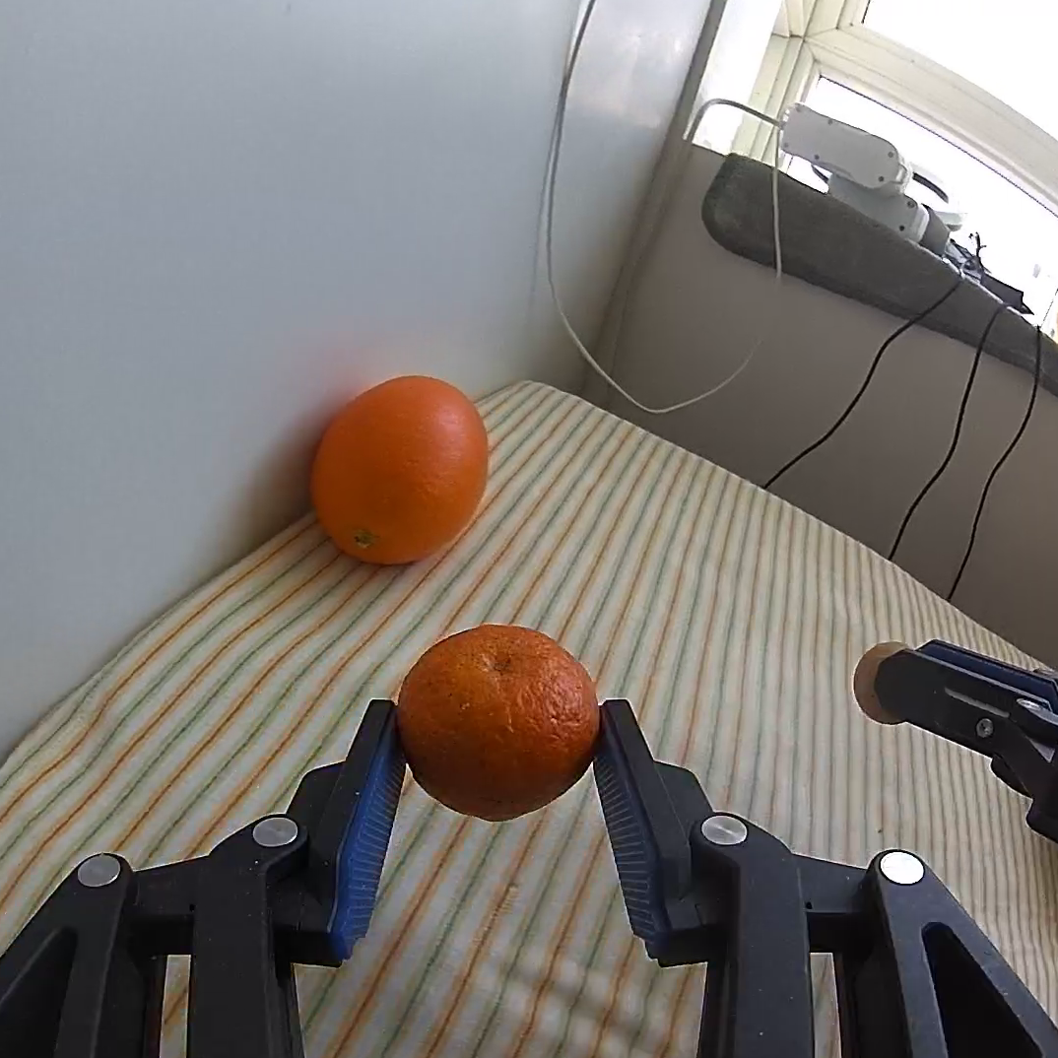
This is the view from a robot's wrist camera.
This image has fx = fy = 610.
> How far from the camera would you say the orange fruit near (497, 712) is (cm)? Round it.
Roughly 10 centimetres from the viewpoint.
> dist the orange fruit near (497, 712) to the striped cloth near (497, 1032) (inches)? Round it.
Just about 3 inches.
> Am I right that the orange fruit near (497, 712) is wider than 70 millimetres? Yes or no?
No
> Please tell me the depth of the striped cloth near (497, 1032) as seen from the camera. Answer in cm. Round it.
That's 11 centimetres.
